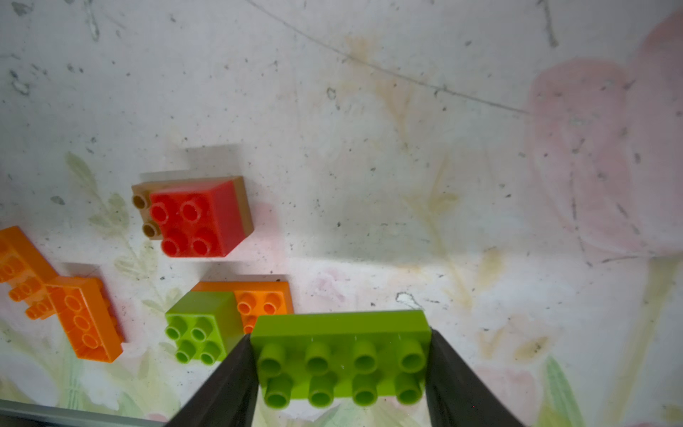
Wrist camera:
**Question:** Need depth of the green oblong brick seen at (339,364) from the camera.
A. 47 mm B. 86 mm
**Answer:** B

